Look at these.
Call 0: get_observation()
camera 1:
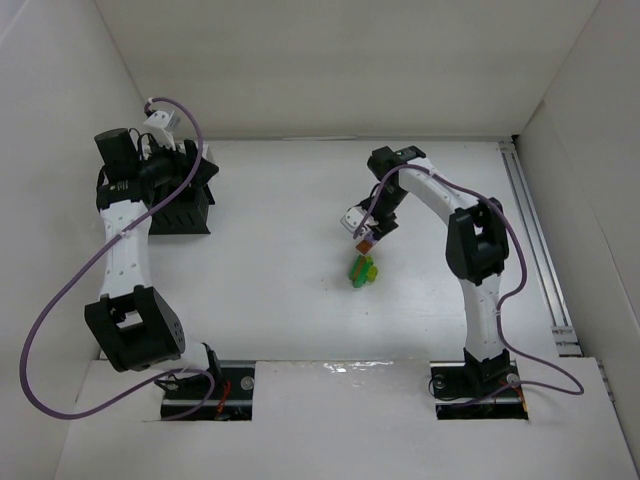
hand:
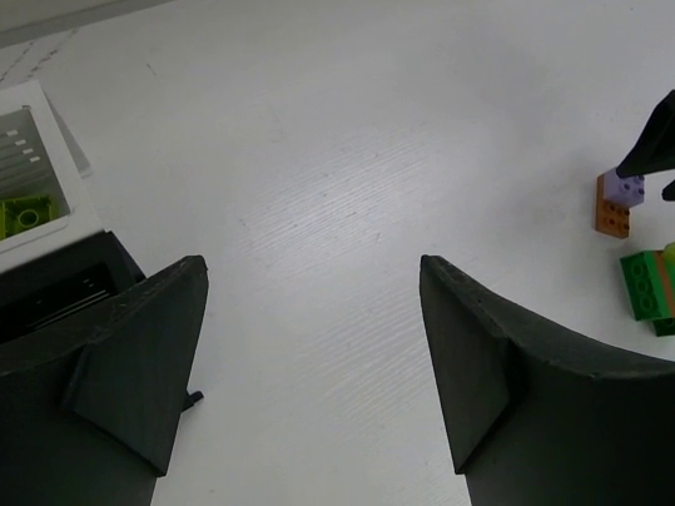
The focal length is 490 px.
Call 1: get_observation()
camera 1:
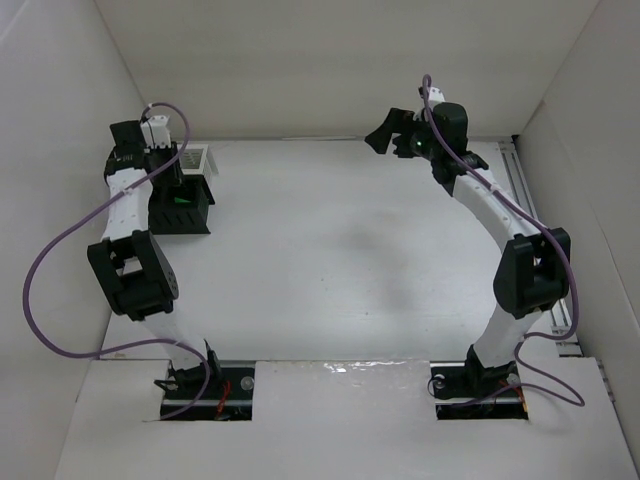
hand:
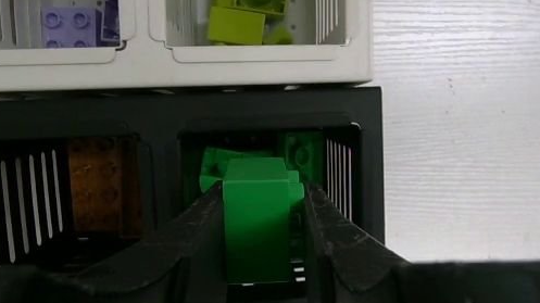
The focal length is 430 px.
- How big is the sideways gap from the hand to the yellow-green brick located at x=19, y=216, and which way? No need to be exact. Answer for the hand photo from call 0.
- In the left-right direction, the yellow-green brick located at x=19, y=216 is displaced from the claw by 214 millimeters left.
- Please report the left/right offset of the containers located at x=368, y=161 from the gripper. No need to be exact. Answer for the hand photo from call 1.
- Measured sideways from the fingers, the position of the containers located at x=368, y=161 is 43 millimeters right.
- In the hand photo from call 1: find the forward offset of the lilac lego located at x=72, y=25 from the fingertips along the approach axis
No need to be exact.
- The axial distance from the jaws to the lilac lego located at x=72, y=25 is 131 millimeters.
